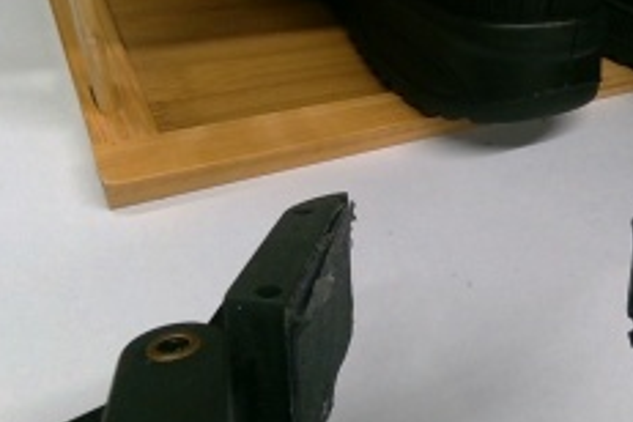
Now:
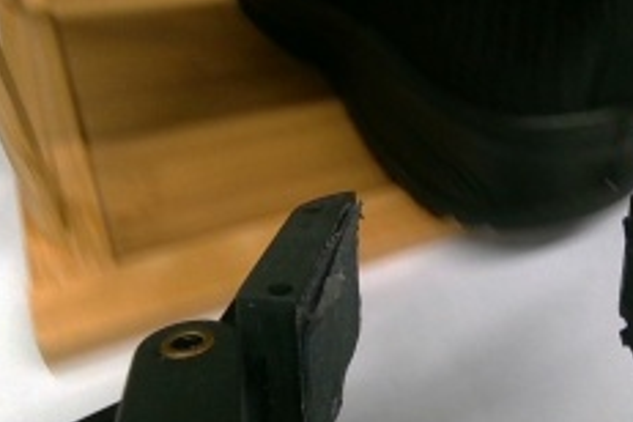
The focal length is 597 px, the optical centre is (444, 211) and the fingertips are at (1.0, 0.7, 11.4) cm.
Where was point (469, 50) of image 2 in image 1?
out of view
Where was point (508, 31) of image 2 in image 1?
out of view
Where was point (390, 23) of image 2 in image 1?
out of view
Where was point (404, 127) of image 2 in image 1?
[398, 37]
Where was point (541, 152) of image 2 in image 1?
[511, 53]
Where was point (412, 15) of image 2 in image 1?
out of view
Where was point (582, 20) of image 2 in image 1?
out of view
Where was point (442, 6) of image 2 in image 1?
out of view
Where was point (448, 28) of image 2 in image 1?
out of view
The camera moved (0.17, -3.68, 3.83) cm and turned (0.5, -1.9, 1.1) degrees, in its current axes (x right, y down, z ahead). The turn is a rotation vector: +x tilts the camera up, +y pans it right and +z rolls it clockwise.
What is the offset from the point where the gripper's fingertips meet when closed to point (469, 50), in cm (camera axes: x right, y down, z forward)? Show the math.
Same point in image 1: out of view, so can't triangulate
Depth ≈ 16.6 cm
Right of the camera = (x − centre x) × depth ÷ focal length = (469 − 444) × 16.6 ÷ 597 = 0.7 cm
Down from the camera = (y − centre y) × depth ÷ focal length = (50 − 211) × 16.6 ÷ 597 = -4.5 cm
Offset = (right, down, depth) − fingertips = (0.7, -4.5, 16.6) − (1.0, 0.7, 11.4) = (-0.3, -5.2, 5.2) cm
Would the fingertips close on that exact spot? no
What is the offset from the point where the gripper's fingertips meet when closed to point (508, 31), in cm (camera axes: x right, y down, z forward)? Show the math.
Same point in image 1: out of view, so can't triangulate
Depth ≈ 15.9 cm
Right of the camera = (x − centre x) × depth ÷ focal length = (508 − 444) × 15.9 ÷ 597 = 1.7 cm
Down from the camera = (y − centre y) × depth ÷ focal length = (31 − 211) × 15.9 ÷ 597 = -4.8 cm
Offset = (right, down, depth) − fingertips = (1.7, -4.8, 15.9) − (1.0, 0.7, 11.4) = (0.7, -5.5, 4.5) cm
Would the fingertips close on that exact spot? no
